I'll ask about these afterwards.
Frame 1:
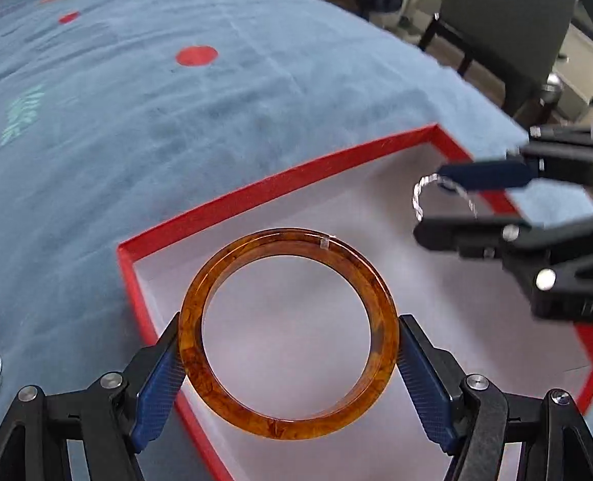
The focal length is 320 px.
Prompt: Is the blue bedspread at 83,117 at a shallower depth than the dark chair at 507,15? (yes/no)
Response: Yes.

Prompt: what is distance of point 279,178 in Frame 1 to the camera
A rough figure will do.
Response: 6 inches.

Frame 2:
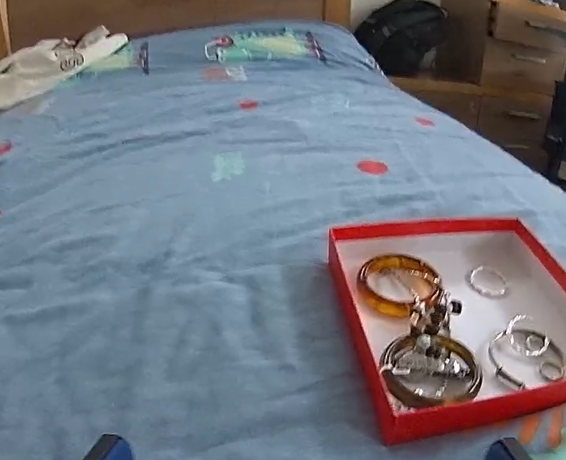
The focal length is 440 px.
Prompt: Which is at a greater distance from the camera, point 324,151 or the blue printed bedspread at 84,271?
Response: Point 324,151 sits farther back.

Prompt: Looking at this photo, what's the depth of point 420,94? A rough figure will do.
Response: That's 65 inches.

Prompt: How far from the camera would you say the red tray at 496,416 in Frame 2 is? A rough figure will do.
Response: Close to 10 inches.

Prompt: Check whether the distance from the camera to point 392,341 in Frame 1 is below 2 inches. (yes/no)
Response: No.

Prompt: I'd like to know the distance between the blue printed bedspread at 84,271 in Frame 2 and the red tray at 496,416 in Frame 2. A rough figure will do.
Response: Looks like 15 inches.

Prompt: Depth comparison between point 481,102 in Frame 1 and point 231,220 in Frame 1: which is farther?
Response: I think point 481,102 in Frame 1.

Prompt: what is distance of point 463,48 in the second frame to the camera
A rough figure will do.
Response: 67 inches.

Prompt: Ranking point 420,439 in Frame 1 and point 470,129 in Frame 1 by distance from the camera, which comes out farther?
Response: Farther: point 470,129 in Frame 1

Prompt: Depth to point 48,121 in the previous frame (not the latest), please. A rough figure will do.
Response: Point 48,121 in the previous frame (not the latest) sits about 8 inches away.

